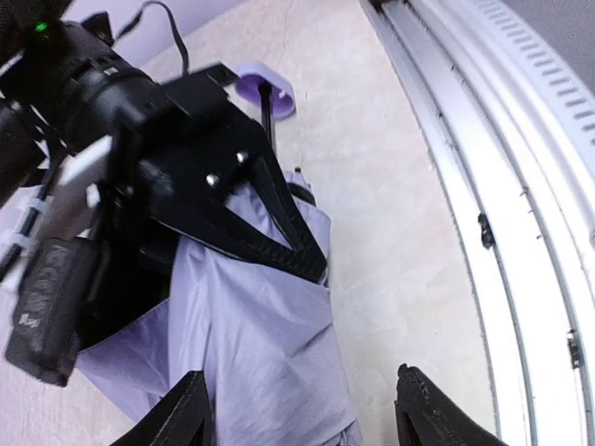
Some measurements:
How far is the umbrella at (x=271, y=363) from me, looking through this camera?
1: 164 millimeters
2: 107 millimeters
=> 2
Along the viewing direction, how far away is pixel (x=408, y=52)?
1: 32 millimeters
2: 122 millimeters
3: 62 millimeters
4: 238 millimeters
=> 4
How far into the scene is pixel (x=250, y=312), counting from the camera?
1: 115 millimeters
2: 910 millimeters
3: 457 millimeters
4: 230 millimeters
=> 1
Which one's further back, pixel (x=40, y=238) or pixel (x=376, y=48)?
1: pixel (x=376, y=48)
2: pixel (x=40, y=238)
=> 1
Find the depth of pixel (x=417, y=53).
1: 1293 millimeters
2: 233 millimeters
3: 730 millimeters
4: 412 millimeters
=> 2
How far is pixel (x=169, y=99) to the umbrella at (x=271, y=363)?
1: 47 millimeters
2: 226 millimeters
3: 103 millimeters
4: 497 millimeters
=> 3
